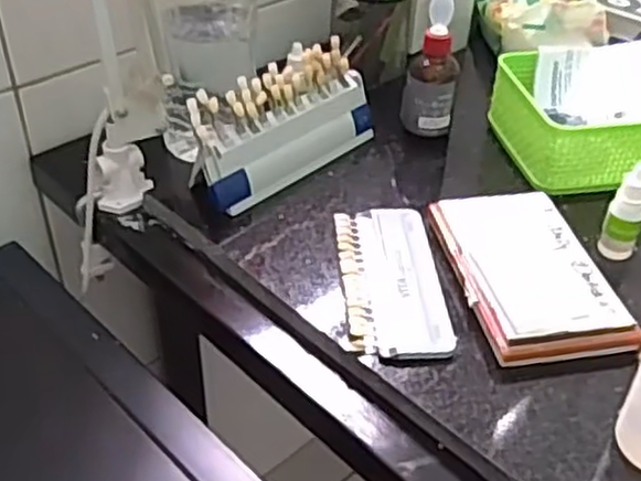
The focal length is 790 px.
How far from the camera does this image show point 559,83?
0.71 m

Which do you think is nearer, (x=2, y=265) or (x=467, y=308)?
(x=467, y=308)

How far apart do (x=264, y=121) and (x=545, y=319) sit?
0.865 feet

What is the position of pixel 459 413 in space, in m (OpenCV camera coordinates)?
(0.083, 0.102, 0.462)

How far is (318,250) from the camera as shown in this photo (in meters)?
0.57

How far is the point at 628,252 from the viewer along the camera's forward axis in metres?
0.57

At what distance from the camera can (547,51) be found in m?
0.70

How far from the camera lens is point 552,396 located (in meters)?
0.47

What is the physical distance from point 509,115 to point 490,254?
0.18 m

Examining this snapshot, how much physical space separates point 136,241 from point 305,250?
14.1 centimetres

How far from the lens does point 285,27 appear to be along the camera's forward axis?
0.78 m

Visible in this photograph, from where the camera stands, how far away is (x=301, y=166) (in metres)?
0.64

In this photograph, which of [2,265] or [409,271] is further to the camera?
[2,265]

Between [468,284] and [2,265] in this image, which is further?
[2,265]

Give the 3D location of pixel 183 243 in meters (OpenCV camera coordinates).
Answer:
(-0.105, 0.002, 0.608)

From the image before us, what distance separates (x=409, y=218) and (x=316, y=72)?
5.83 inches

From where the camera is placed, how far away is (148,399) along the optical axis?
54.4cm

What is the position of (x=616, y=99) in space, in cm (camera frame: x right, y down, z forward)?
(26.2, -12.4, 68.6)

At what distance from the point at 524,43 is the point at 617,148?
0.21 metres

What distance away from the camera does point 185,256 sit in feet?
2.03

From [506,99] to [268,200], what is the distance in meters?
0.23
